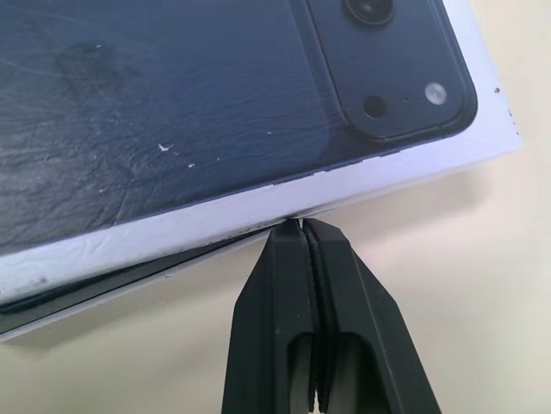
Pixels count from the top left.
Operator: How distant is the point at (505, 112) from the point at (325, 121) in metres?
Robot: 0.062 meters
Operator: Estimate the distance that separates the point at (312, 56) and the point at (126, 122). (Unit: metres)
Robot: 0.053 meters
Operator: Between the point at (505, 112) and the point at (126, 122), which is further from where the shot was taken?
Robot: the point at (505, 112)
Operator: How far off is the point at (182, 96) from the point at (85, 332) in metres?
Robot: 0.085 meters
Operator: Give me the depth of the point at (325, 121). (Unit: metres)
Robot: 0.094 meters
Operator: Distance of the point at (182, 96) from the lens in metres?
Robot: 0.086 meters
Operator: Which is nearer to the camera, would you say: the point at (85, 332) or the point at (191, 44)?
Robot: the point at (191, 44)
